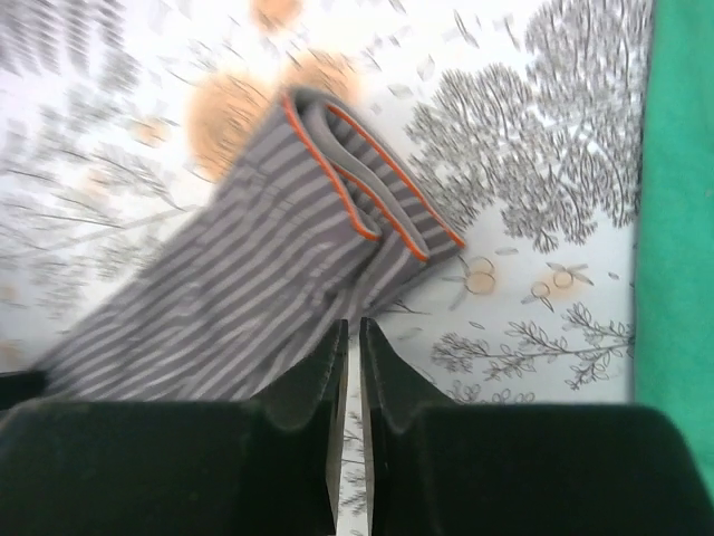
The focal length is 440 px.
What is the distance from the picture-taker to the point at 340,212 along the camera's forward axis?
0.154 meters

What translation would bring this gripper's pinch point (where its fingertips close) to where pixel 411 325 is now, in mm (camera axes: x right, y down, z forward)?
(24, 3, 36)

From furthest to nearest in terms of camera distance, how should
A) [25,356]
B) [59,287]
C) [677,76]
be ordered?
[25,356]
[59,287]
[677,76]

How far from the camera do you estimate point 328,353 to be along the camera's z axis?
0.113 m

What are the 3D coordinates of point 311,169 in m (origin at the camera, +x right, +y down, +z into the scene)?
(-0.016, -0.036, 0.155)

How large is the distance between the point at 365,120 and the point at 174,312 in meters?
0.139

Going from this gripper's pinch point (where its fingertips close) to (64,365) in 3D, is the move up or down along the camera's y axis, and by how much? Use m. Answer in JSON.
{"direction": "down", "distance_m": 0.035}

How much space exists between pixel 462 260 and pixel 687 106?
0.278ft

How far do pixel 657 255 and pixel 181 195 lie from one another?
0.194 m

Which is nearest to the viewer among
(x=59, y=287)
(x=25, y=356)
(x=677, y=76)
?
(x=677, y=76)

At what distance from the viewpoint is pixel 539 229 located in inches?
6.36

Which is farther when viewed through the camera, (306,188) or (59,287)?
(59,287)

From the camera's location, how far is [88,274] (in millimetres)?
232

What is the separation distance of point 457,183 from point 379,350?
83 mm

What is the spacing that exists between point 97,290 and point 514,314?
0.210 metres

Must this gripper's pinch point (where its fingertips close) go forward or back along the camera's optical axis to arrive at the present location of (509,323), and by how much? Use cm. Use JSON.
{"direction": "forward", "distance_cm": 2.4}

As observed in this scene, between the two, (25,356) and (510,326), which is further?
(25,356)

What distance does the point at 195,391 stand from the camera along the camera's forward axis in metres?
0.237

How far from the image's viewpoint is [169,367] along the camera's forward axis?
23.8cm

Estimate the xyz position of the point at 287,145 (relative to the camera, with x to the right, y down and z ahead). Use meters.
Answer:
(-0.025, -0.045, 0.155)

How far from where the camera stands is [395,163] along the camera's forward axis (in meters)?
0.164

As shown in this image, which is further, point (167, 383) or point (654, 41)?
point (167, 383)

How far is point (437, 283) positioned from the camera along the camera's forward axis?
0.582 feet

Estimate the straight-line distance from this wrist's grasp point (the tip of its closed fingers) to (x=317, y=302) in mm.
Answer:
46

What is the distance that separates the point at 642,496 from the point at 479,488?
1.1cm

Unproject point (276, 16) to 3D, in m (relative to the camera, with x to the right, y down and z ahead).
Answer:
(-0.032, -0.101, 0.171)

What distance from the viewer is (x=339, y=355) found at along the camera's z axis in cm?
11.7
